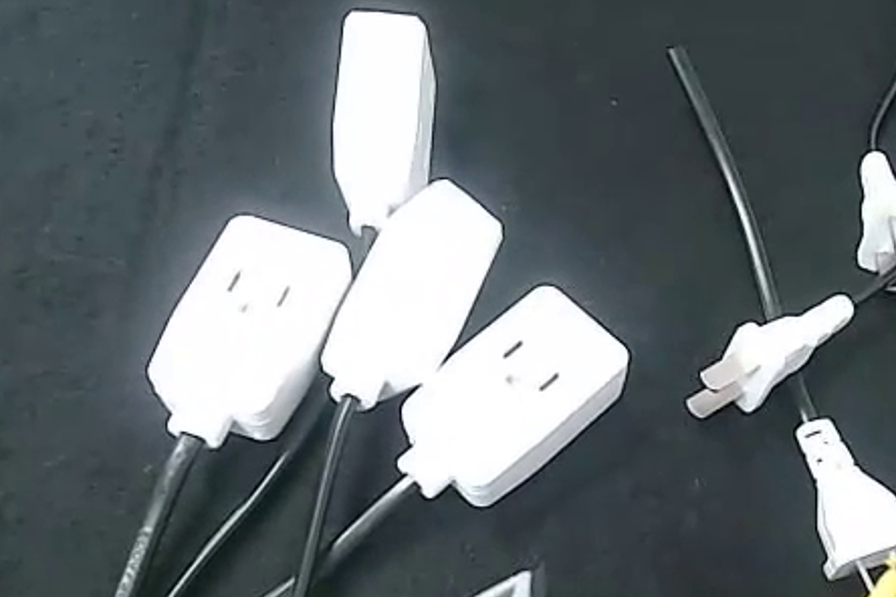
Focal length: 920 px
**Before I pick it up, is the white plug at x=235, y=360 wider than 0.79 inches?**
Yes

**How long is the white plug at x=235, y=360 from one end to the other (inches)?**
2.1

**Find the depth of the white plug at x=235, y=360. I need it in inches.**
8.0

